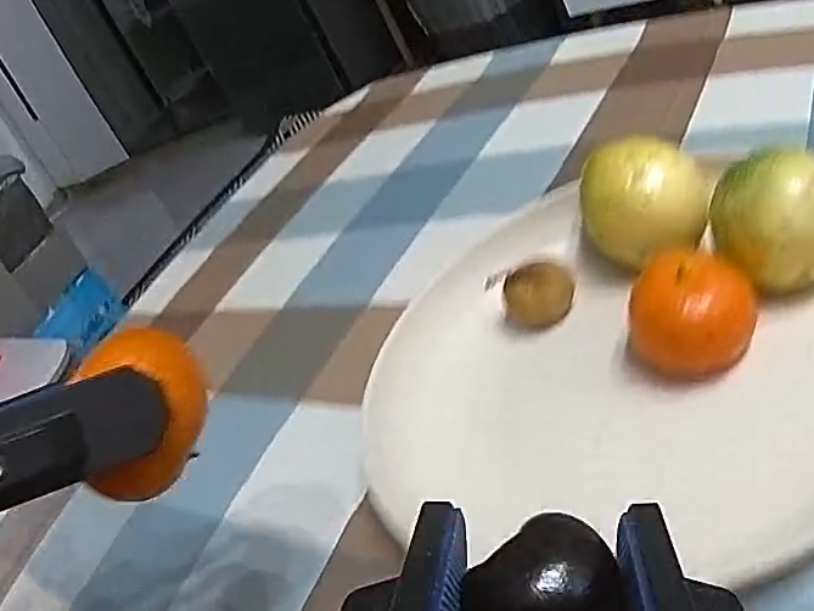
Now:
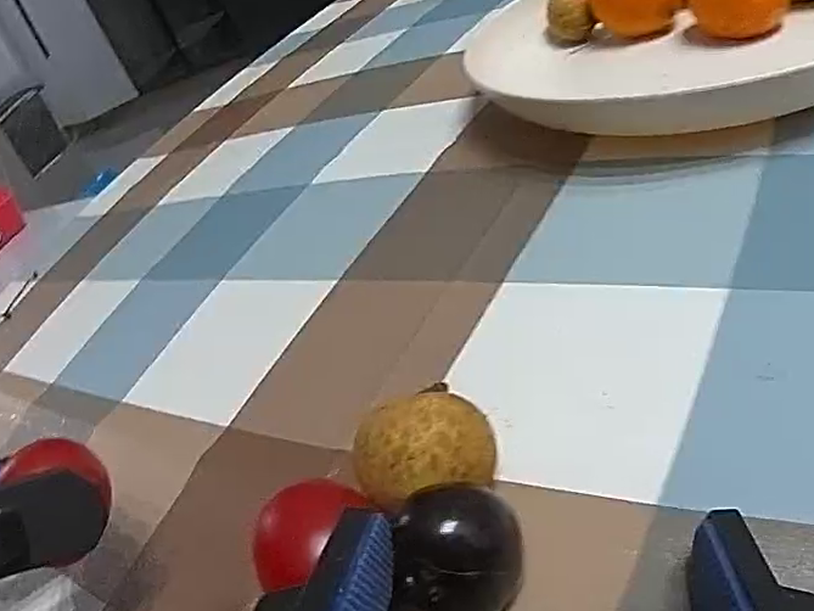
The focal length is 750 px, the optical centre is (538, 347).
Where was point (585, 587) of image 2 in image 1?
out of view
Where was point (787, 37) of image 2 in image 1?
[754, 369]
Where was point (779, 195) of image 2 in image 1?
out of view
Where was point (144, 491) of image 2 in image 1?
out of view
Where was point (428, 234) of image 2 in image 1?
out of view
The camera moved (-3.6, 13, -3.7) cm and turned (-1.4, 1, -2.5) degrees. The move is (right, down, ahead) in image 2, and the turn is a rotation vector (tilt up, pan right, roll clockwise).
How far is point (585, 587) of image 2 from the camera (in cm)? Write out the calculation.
In image 1: out of view, so can't triangulate
Depth ≈ 13.5 cm
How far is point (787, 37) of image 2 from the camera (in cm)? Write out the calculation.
In image 1: (754, 369)
Lens distortion: too large to triangulate
Depth ≈ 27.4 cm
